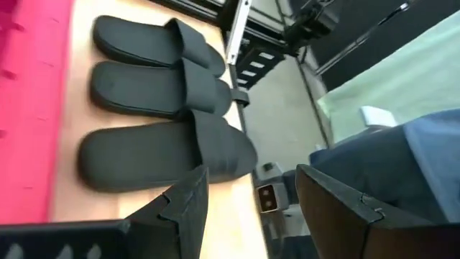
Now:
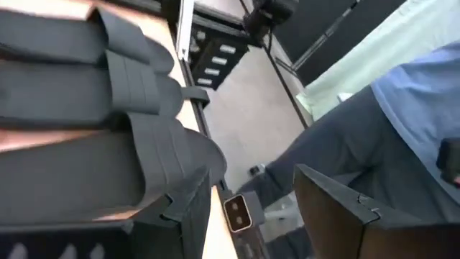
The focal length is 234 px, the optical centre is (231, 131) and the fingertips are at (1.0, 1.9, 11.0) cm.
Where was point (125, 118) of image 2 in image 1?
[189, 113]
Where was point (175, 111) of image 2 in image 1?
[225, 111]
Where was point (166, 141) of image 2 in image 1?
[217, 135]
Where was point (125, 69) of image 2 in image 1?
[195, 74]
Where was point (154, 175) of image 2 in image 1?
[208, 160]
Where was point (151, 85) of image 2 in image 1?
[211, 88]
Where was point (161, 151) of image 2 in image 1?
[215, 142]
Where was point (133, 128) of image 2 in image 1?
[195, 122]
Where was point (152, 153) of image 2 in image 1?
[209, 143]
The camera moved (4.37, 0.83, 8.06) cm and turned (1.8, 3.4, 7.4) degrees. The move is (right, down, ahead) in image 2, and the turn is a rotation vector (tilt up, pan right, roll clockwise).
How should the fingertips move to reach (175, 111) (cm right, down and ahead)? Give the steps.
Same point in image 1: (225, 111)
Lens distortion: small
Corrected for the turn = (225, 111) rotated by (-1.8, -3.4, -7.4) degrees = (209, 120)
Disparity in x = 209 - 175 = 34 px
Pixels from centre = 209 - 231 = -22 px
Depth = (focal length · move right - pixels from centre · move ahead) / disparity = (234 · 4.37 - (-22) · 8.06) / 34 = (1022.58 - (-177.32)) / 34 = 1199.9 / 34 = 35.3 cm
Right of the camera = (x - centre x) · depth / focal length = (175 - 231) · 35.3 / 234 = -8.4 cm
Down from the camera = (y - centre y) · depth / focal length = (111 - 131) · 35.3 / 234 = -3.0 cm
Offset = (right, down, depth) - fingertips = (-8.4, -3.0, 35.3) - (1.0, 1.9, 11.0) = (-9.4, -4.9, 24.3) cm
Between the fingers? no
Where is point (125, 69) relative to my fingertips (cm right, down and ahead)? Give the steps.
Same point in image 1: (195, 74)
Lens distortion: small
Corrected for the turn = (195, 74) rotated by (-1.8, -3.4, -7.4) degrees = (174, 87)
Disparity in x = 174 - 125 = 49 px
Pixels from centre = 174 - 231 = -57 px
Depth = (focal length · move right - pixels from centre · move ahead) / disparity = (234 · 4.37 - (-57) · 8.06) / 49 = (1022.58 - (-459.42)) / 49 = 1482 / 49 = 30.2 cm
Right of the camera ≈ -13.9 cm
Down from the camera ≈ -8.1 cm
Offset = (right, down, depth) - fingertips = (-13.9, -8.1, 30.2) - (1.0, 1.9, 11.0) = (-14.9, -10.0, 19.2) cm
Between the fingers? no
